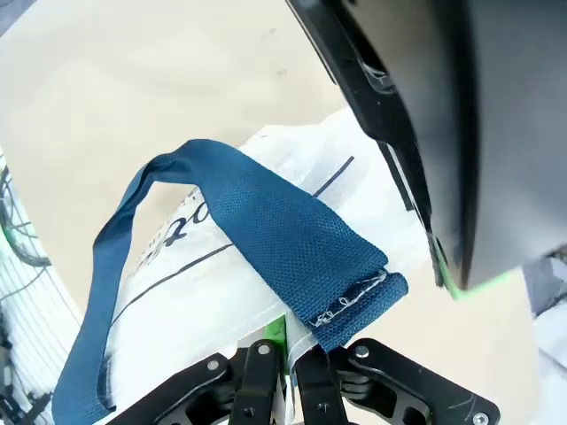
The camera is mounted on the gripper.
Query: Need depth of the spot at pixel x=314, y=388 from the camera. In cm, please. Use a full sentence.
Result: Seen from the camera, the spot at pixel x=314, y=388 lies at a depth of 7.7 centimeters.
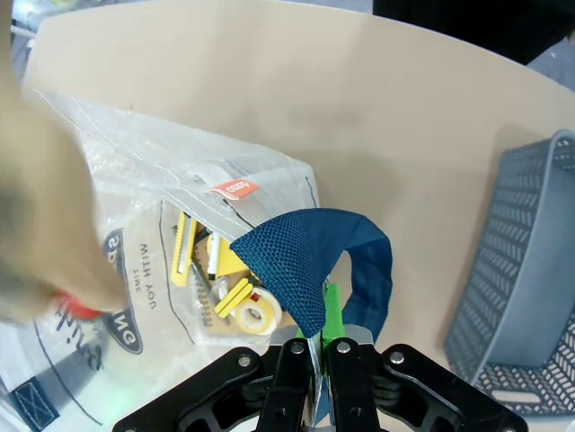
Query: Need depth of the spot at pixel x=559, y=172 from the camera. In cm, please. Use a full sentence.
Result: Seen from the camera, the spot at pixel x=559, y=172 lies at a depth of 30.9 centimeters.
